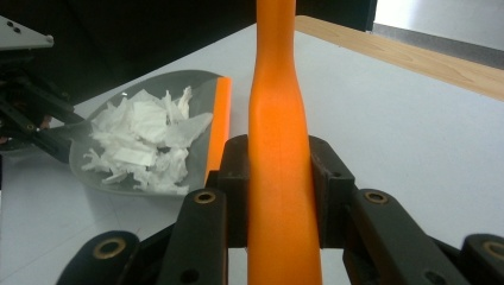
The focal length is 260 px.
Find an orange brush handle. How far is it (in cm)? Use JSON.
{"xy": [284, 252], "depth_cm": 7.4}
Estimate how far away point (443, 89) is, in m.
0.31
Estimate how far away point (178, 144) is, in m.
0.24
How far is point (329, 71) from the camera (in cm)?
37.3
